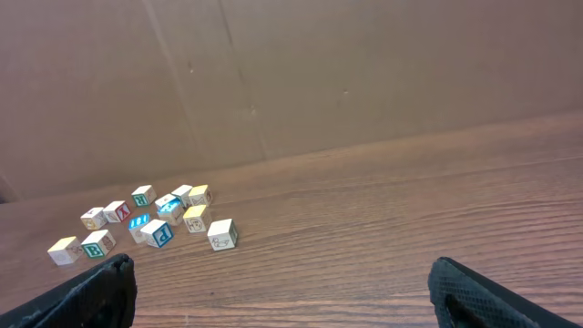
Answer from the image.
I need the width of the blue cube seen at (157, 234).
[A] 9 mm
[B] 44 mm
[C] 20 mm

B

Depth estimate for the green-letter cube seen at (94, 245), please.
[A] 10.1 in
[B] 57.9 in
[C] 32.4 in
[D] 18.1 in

D

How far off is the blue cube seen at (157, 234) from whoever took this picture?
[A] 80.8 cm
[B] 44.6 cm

B

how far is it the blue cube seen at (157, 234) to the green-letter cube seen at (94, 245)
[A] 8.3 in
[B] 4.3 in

B

